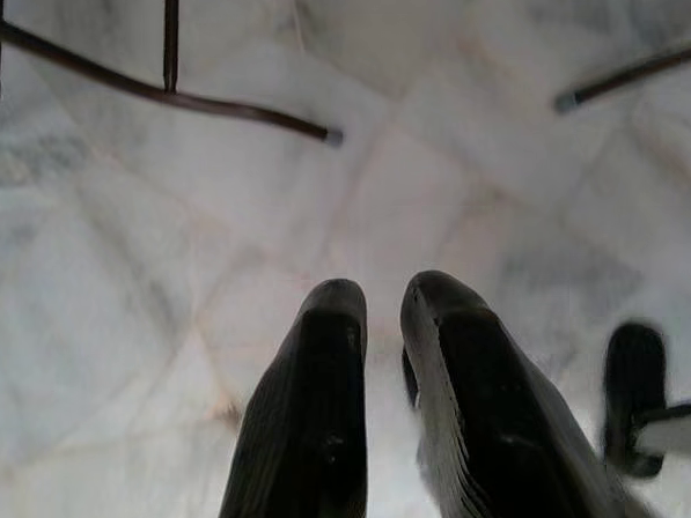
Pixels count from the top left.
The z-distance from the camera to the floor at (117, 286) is 743mm.
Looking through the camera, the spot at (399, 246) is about 678mm away.
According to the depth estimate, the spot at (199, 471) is 688mm from the camera.
